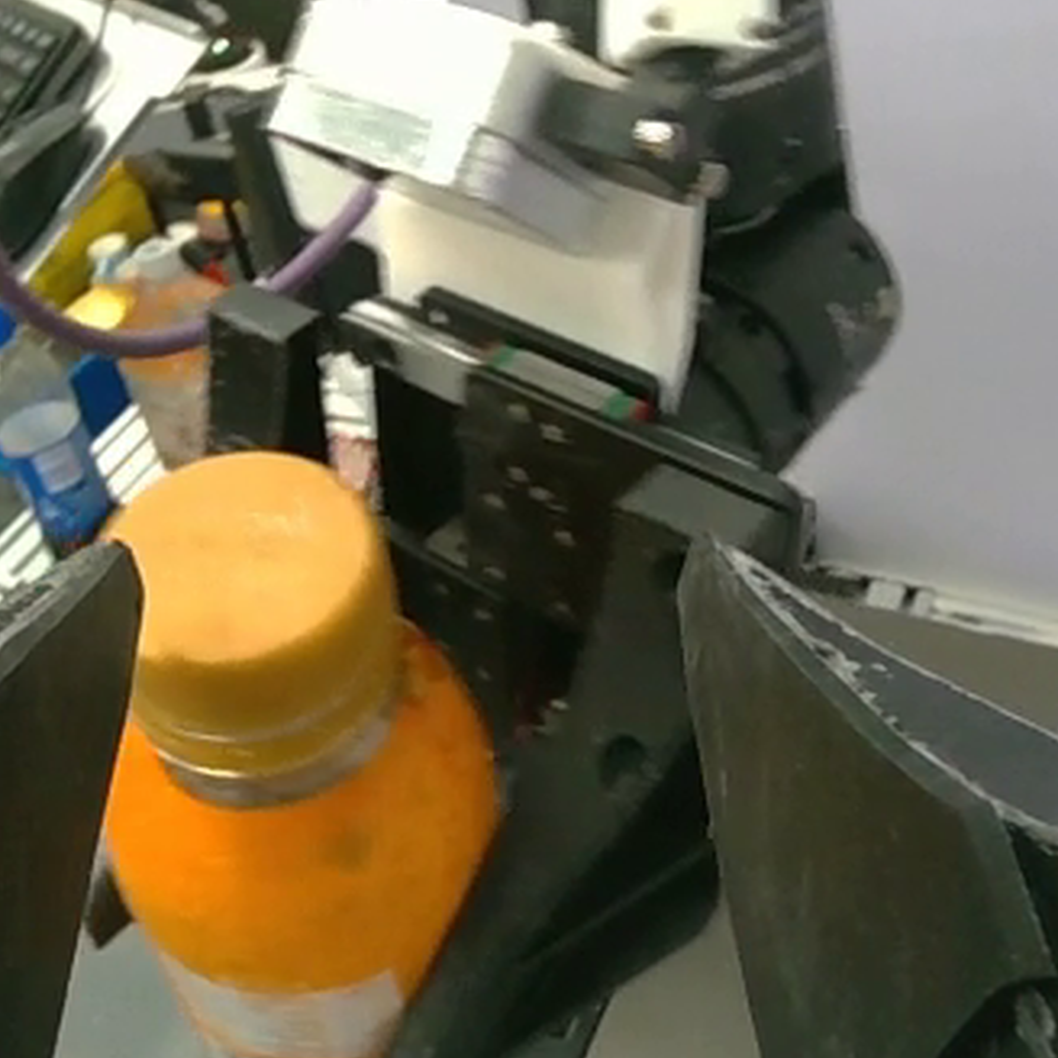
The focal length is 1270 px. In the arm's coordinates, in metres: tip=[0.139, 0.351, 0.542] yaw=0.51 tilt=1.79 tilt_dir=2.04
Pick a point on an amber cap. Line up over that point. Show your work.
Amber cap: pixel (266, 669)
Going straight down, the gripper lands at: (496, 924)
Error right in the picture ≈ -0.020 m
Error up in the picture ≈ -0.001 m
Picture right, in the arm's axes = (cos(yaw), sin(yaw)) = (cos(0.51), sin(0.51)) = (0.873, 0.488)
Picture up, in the arm's axes = (-sin(yaw), cos(yaw)) = (-0.488, 0.873)
Move = error right · picture right + error up · picture up = -0.020 · (0.873, 0.488) + (-0.001) · (-0.488, 0.873) = (-0.017, -0.011) m
Goal = tip + move = (0.139, 0.351) + (-0.017, -0.011) = (0.122, 0.340) m
Length of the move = √((-0.017)² + (-0.011)²) = 0.02025 m
Lined up before the move (within 0.02 m)? 0.02025 ≥ 0.02, so no
